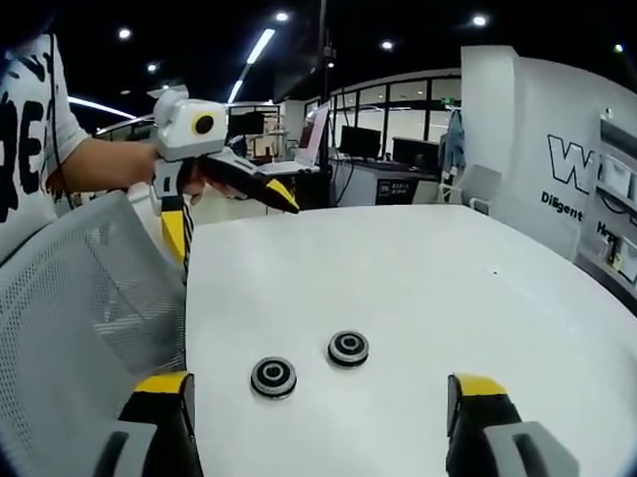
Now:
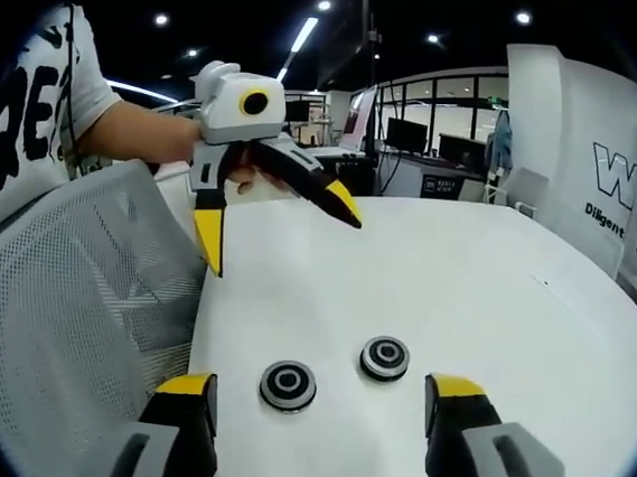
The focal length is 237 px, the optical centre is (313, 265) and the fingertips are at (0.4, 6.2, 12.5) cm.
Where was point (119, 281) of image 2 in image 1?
[111, 304]
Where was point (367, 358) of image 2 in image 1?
[334, 349]
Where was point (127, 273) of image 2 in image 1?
[117, 296]
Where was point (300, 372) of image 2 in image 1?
[282, 365]
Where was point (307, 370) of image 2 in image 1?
[287, 362]
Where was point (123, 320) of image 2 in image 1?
[116, 339]
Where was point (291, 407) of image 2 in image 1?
[278, 393]
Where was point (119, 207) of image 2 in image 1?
[105, 236]
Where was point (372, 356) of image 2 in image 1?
[337, 347]
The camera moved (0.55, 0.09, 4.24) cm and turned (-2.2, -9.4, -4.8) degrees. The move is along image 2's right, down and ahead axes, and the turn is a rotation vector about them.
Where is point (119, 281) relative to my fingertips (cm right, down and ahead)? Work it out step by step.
Same point in image 1: (111, 304)
Lens distortion: too large to triangulate
Depth ≈ 16.4 cm
Right of the camera ≈ -18.0 cm
Down from the camera ≈ 1.5 cm
From the fingertips = (right, down, depth) - fingertips = (-18.0, 1.5, 16.4) - (0.4, 6.2, 12.5) = (-18.4, -4.7, 3.9) cm
Would closing now pinch that exact spot? no
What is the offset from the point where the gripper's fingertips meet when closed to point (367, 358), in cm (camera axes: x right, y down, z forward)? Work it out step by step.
Same point in image 1: (334, 349)
Lens distortion: too large to triangulate
Depth ≈ 18.2 cm
Right of the camera ≈ 4.5 cm
Down from the camera ≈ 7.7 cm
From the fingertips = (right, down, depth) - fingertips = (4.5, 7.7, 18.2) - (0.4, 6.2, 12.5) = (4.1, 1.5, 5.7) cm
Would closing now pinch that exact spot? no
